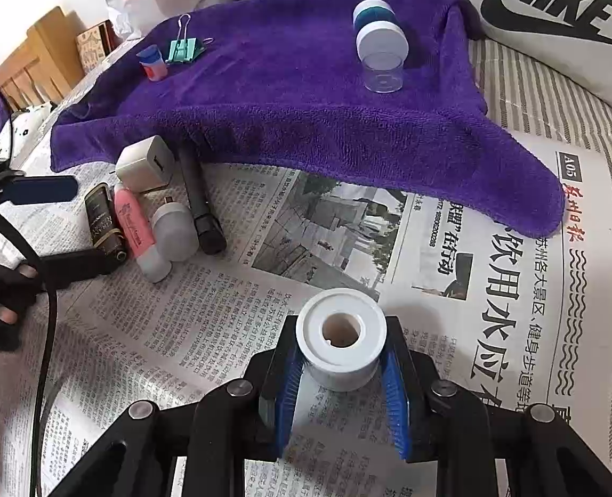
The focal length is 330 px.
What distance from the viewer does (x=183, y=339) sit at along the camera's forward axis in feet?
0.460

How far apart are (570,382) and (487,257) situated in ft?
0.223

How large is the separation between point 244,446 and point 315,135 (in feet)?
0.441

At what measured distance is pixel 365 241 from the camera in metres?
0.148

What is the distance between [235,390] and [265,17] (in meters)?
0.341

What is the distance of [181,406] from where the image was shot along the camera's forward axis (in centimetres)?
7.8

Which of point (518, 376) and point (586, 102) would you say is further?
point (586, 102)

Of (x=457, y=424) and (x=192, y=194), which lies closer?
(x=457, y=424)

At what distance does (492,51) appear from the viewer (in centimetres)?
21.4

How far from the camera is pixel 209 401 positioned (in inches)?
2.88

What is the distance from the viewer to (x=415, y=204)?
15.1 cm

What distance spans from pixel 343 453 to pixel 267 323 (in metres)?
0.062

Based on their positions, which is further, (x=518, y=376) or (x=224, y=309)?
(x=224, y=309)

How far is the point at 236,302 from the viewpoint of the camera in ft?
0.475

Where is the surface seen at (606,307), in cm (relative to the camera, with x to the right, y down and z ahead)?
(13.2, 2.8, 9.8)

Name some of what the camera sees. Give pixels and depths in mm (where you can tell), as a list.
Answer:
- newspaper (496, 280): 123 mm
- black cable (49, 333)
- small blue-capped pot (153, 63): 256 mm
- mint binder clip (184, 49): 274 mm
- purple towel (282, 94): 212 mm
- white Nike bag (602, 14)

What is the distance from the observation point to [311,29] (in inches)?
10.38

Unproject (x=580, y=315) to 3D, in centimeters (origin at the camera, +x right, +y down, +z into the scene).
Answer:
(11.6, 3.0, 10.2)
